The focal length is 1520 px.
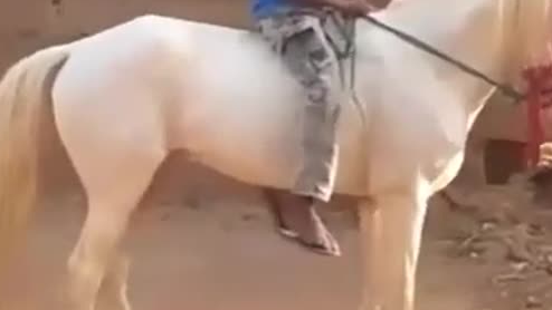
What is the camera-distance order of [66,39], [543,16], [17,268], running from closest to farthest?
[543,16], [17,268], [66,39]

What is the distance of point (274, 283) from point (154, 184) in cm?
137

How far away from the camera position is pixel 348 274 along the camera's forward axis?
5.71m

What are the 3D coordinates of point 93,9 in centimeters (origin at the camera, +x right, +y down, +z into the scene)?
(-82, -66, 686)

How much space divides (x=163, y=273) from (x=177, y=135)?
1.60 m

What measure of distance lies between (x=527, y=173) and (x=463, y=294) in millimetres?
1455

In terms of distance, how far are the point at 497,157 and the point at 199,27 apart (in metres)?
2.80

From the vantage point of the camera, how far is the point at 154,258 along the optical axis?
5882mm

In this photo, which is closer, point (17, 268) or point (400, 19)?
point (400, 19)

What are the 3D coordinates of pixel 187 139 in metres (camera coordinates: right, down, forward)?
(-0.24, -0.04, 4.16)

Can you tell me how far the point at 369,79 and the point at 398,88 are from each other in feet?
0.27

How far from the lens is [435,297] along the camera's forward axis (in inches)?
214

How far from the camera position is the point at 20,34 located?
6.93 metres

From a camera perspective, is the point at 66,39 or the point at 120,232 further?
the point at 66,39

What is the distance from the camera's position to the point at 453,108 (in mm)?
4143

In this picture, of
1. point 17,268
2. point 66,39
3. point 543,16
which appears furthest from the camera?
point 66,39

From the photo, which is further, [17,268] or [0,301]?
[17,268]

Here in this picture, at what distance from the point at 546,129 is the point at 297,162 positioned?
0.70 m

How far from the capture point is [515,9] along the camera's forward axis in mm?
4063

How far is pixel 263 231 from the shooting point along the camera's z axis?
6.36 meters

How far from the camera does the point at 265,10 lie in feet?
13.8

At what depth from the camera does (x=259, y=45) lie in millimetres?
4170

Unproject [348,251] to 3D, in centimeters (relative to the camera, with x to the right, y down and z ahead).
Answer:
(29, 38, 602)
